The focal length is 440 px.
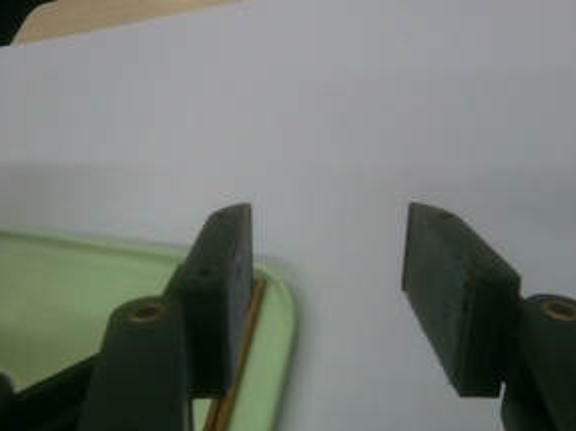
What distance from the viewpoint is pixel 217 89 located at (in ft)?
1.130

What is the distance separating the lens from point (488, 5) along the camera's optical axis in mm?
273

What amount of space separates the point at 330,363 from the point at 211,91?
22.8 centimetres

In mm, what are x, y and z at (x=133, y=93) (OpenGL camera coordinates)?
(-137, 109, -387)

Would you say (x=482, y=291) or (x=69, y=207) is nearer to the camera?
(x=482, y=291)

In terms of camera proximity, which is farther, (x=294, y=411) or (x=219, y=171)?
(x=219, y=171)

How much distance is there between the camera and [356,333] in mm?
225

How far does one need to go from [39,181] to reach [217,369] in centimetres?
38.5

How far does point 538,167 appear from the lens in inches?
8.70

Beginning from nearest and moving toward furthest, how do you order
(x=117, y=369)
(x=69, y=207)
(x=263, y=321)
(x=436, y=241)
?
(x=117, y=369)
(x=436, y=241)
(x=263, y=321)
(x=69, y=207)

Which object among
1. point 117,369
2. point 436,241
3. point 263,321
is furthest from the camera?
point 263,321

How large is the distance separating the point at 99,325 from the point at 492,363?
0.276 meters

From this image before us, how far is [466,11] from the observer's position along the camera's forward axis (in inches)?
10.95

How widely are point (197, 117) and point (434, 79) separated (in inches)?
6.96

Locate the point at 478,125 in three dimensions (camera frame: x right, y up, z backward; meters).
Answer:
(0.107, 0.051, -0.244)

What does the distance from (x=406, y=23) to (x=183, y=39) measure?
0.662 feet

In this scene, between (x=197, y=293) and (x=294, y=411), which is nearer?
(x=197, y=293)

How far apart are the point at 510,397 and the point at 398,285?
15.8 cm

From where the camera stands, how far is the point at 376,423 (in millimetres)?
204

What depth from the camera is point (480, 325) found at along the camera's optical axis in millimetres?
72

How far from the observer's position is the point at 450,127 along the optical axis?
25.0 centimetres

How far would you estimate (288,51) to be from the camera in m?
0.330

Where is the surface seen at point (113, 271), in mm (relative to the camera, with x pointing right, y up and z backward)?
(-122, -39, -307)
